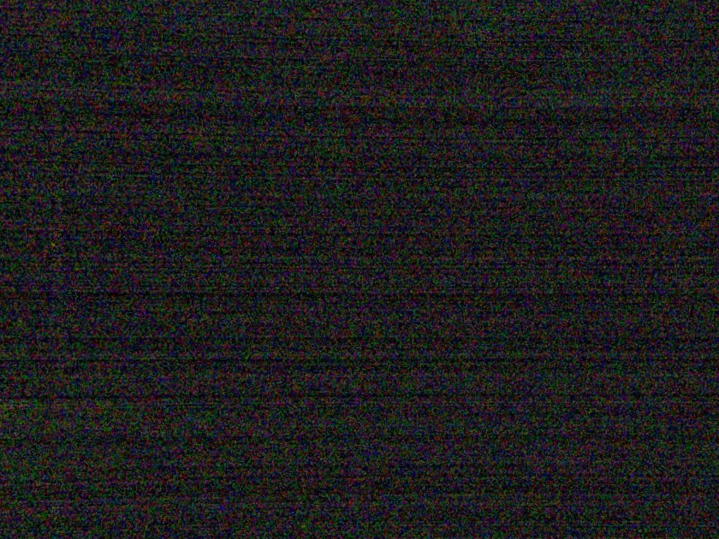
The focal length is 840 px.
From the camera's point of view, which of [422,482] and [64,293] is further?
[64,293]

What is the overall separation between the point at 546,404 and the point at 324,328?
5695mm

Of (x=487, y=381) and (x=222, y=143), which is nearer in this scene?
(x=487, y=381)

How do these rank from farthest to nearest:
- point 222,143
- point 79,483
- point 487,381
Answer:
1. point 222,143
2. point 487,381
3. point 79,483

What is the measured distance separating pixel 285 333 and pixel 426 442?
7595 mm

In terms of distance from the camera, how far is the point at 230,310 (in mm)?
17918

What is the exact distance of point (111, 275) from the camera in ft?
104

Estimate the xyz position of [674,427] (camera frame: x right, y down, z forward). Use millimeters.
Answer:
(3470, 1678, 8796)

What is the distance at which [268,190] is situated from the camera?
28.5 metres

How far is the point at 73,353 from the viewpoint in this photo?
19170 millimetres

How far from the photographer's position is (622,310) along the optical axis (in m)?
11.8

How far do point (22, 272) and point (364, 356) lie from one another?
30990 mm

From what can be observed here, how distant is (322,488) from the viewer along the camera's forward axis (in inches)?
319

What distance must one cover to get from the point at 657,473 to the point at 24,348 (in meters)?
17.8

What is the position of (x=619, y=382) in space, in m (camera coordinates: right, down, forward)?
(3.25, 1.35, 10.14)

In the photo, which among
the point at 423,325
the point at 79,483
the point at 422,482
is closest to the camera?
the point at 422,482

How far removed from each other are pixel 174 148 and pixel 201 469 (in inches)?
739

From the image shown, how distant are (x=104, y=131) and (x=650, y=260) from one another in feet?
54.8

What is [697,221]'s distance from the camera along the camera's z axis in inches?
610

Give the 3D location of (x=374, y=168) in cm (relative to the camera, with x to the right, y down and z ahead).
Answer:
(55, -299, 2686)

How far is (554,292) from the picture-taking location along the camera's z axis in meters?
12.7

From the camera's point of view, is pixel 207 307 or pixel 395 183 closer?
pixel 207 307

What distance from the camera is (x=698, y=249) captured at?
50.4ft
